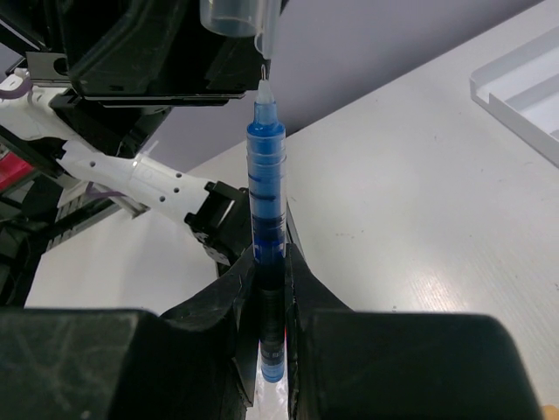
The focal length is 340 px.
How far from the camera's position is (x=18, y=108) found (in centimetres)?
32.8

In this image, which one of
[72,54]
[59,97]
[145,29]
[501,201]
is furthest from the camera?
[501,201]

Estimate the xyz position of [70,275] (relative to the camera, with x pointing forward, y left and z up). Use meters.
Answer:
(0.713, 0.456, -0.142)

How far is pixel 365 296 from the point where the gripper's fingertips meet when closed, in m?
0.299

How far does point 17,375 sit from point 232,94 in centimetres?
11.4

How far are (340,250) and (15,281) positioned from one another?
2.822 metres

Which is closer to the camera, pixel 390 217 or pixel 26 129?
pixel 26 129

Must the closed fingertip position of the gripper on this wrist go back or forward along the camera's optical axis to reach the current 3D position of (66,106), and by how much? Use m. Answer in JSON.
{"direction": "forward", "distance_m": 0.082}

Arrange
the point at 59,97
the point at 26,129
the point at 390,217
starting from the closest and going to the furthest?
1. the point at 59,97
2. the point at 26,129
3. the point at 390,217

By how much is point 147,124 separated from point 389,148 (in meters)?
0.388

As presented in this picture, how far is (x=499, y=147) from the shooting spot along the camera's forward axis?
45.3 centimetres

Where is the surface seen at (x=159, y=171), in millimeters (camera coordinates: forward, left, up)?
(413, 154, 43)

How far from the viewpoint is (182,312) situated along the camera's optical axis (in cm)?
7.5

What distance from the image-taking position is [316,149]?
0.609 metres

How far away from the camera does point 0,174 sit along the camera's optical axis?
113.2cm

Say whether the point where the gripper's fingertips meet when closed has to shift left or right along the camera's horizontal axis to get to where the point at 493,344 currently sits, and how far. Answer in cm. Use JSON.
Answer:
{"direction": "right", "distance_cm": 2.6}

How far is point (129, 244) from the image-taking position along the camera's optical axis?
68.1cm

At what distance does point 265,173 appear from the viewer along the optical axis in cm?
8.7

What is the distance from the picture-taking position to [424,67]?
610 millimetres

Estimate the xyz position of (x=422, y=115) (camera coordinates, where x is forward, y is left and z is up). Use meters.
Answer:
(0.544, -0.216, 0.146)

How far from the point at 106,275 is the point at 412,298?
22.07 inches

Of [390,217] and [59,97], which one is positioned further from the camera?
[390,217]

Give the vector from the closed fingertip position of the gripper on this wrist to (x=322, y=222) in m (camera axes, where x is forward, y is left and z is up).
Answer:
(0.359, -0.059, -0.003)

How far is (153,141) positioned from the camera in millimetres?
655

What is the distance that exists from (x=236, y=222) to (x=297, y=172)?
0.225 meters

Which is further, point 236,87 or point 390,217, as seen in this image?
point 390,217

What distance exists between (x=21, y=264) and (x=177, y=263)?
2.566m
